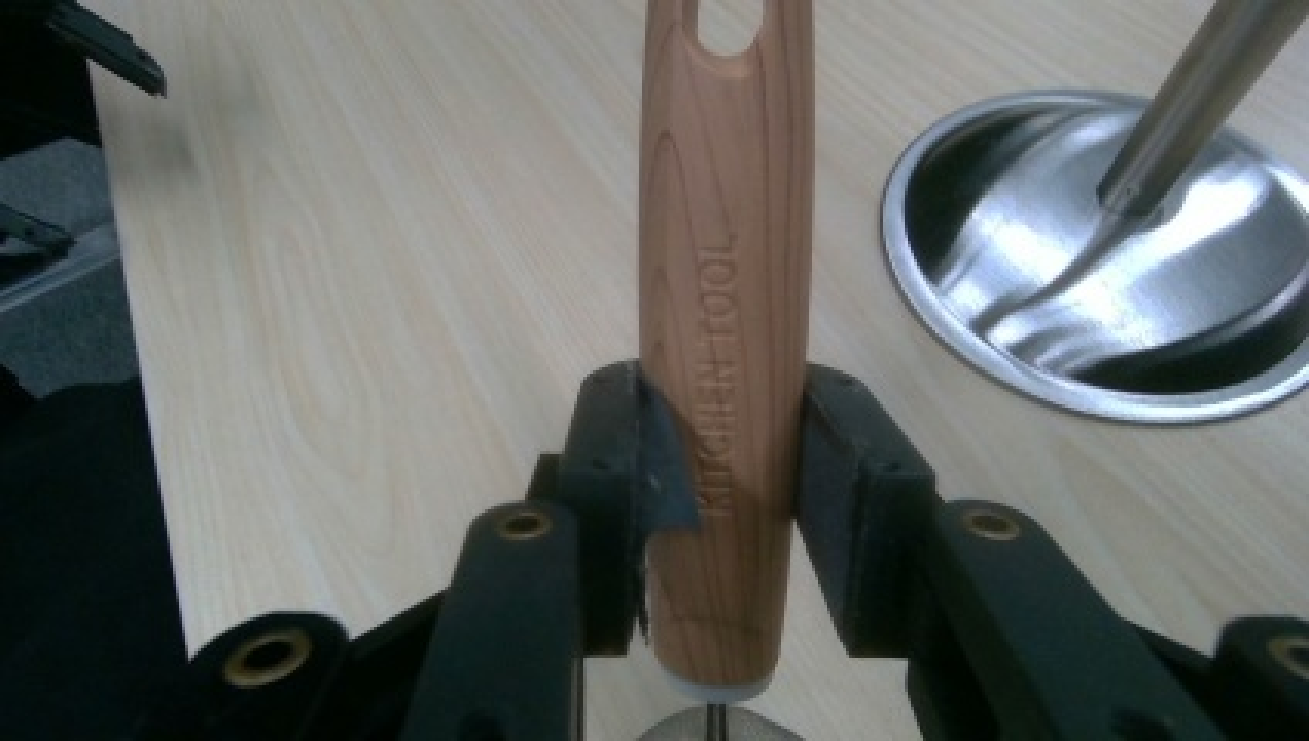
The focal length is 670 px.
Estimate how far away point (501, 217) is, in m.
0.27
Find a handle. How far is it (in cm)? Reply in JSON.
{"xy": [730, 103], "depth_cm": 7.8}
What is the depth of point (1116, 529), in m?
0.18
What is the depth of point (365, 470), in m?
0.22
